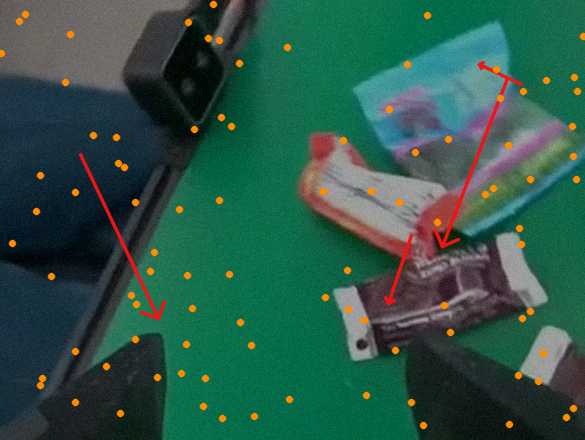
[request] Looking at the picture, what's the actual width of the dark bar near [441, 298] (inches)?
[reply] Roughly 1.2 inches.
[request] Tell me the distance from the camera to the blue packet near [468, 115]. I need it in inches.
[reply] Estimated at 10.0 inches.
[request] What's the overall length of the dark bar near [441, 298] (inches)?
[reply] It comes to about 2.9 inches.
